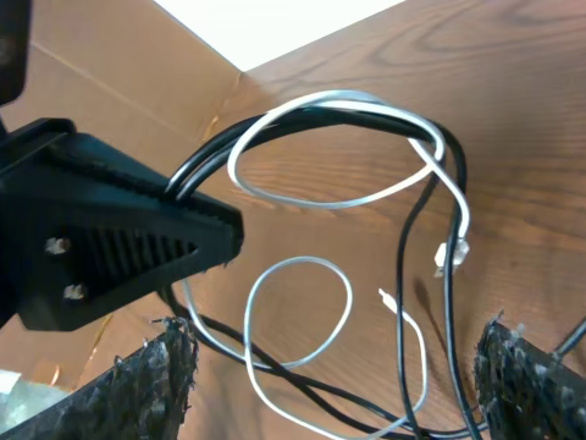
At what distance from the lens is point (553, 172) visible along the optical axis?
0.28 m

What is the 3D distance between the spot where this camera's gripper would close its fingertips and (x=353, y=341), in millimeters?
275

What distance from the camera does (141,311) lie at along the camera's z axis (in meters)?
0.78

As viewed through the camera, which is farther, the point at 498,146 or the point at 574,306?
the point at 498,146

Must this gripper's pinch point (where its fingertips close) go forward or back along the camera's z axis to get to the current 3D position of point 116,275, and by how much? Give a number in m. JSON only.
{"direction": "forward", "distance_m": 0.063}

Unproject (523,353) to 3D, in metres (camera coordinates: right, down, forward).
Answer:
(0.045, 0.026, 0.074)

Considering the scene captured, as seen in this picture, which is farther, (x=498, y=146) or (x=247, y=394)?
(x=247, y=394)

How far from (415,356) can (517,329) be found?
0.262 feet

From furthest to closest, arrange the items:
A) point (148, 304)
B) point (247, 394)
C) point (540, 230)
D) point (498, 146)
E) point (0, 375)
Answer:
point (0, 375) → point (148, 304) → point (247, 394) → point (498, 146) → point (540, 230)

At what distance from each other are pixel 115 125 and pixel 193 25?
0.28 metres

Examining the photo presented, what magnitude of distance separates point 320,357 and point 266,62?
710 mm

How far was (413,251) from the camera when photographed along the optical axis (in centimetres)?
34.8

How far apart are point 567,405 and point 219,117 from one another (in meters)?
0.97

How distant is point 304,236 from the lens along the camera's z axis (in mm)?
485

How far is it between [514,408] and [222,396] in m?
0.45

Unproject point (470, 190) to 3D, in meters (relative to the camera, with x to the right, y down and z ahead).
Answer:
(0.153, -0.026, 0.329)

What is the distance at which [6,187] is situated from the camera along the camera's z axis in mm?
134

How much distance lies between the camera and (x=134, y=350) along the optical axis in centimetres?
71.6

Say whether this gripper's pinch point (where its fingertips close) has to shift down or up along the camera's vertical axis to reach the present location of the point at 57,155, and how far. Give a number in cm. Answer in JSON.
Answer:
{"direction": "up", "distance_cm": 5.8}

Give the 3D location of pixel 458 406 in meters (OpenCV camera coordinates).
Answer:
(0.113, 0.127, 0.261)

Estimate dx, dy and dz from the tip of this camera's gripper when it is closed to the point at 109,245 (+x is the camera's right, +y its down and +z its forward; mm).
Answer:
(-75, -25, 56)

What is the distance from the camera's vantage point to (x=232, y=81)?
3.232 feet

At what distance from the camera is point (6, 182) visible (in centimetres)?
13.6

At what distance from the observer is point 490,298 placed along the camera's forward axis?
27.5cm

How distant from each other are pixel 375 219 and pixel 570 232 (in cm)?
18.3

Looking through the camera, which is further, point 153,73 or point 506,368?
point 153,73

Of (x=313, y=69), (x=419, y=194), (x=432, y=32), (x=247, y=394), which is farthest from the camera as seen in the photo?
(x=313, y=69)
